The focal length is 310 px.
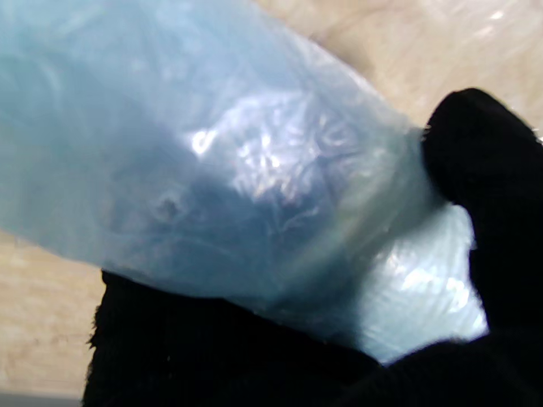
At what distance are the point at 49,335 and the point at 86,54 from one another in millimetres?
231

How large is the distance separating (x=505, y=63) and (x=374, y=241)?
9.4 cm

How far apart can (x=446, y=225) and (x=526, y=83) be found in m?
0.09

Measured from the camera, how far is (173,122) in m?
0.09

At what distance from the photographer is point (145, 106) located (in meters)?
0.08

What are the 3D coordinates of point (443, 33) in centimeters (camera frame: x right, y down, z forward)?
(5.8, -5.8, 10.5)

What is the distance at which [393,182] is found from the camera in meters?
0.08

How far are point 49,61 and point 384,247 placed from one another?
0.10 meters

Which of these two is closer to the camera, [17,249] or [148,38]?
[148,38]

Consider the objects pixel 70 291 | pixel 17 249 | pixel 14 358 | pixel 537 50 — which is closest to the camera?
pixel 537 50

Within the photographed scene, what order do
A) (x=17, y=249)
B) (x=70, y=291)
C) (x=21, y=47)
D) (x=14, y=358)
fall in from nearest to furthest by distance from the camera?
(x=21, y=47)
(x=17, y=249)
(x=70, y=291)
(x=14, y=358)

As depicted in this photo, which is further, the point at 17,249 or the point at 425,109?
the point at 17,249

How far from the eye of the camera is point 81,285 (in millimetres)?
183

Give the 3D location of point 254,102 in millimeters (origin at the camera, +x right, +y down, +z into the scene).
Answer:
(-5, -29, 87)

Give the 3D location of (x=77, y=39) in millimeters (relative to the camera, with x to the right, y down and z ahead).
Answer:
(-50, -42, 77)

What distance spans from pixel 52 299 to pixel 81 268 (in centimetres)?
4.4

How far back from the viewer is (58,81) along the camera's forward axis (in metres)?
0.08

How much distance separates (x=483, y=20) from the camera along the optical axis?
0.340 feet

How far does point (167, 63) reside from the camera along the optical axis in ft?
0.27

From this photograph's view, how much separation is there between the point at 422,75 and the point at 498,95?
0.04 m

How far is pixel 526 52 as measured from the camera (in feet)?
0.38

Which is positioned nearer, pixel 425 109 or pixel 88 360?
pixel 425 109

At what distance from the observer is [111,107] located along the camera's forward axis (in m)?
0.08
